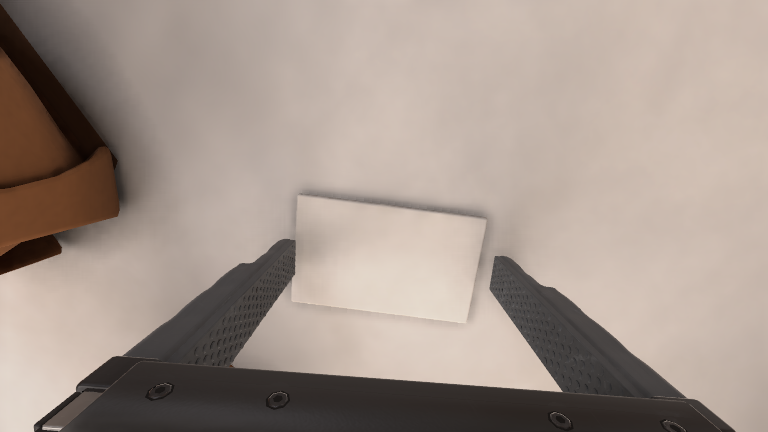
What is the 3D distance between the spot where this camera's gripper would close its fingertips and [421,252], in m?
0.02

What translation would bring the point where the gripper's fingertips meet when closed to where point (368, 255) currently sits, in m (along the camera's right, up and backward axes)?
(-0.017, 0.005, -0.012)

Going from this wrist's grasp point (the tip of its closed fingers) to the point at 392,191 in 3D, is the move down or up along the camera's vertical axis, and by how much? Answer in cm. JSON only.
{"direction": "up", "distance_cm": 4.9}

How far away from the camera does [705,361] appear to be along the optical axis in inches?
9.24

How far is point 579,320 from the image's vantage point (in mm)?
128

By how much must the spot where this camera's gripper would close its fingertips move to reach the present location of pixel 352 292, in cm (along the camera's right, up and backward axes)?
(-2.9, -2.3, -1.8)

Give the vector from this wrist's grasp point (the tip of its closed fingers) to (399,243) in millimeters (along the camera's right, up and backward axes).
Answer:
(4, 13, -10)

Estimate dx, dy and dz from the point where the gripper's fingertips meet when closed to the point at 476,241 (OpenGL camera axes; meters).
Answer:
(0.057, 0.015, -0.008)

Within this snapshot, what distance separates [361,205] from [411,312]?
0.09 metres

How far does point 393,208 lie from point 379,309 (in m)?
0.07

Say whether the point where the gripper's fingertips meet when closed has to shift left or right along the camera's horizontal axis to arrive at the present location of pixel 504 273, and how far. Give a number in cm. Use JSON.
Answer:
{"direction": "right", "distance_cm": 6.5}

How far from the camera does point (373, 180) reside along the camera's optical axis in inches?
8.32

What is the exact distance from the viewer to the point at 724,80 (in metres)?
0.19

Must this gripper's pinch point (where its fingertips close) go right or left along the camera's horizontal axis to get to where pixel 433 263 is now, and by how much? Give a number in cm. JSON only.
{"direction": "right", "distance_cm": 2.8}

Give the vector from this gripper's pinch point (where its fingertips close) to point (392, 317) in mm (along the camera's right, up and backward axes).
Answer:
(0, -44, -27)

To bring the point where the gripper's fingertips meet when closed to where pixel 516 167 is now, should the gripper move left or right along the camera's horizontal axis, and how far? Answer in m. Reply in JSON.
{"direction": "right", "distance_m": 0.081}

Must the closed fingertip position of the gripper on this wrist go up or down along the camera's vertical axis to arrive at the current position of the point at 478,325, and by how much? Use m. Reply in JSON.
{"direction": "down", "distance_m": 0.049}

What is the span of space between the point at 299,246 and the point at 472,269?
122mm

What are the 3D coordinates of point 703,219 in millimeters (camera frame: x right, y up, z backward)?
(216, -2, -212)

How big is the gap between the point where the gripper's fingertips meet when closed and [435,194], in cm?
5.5
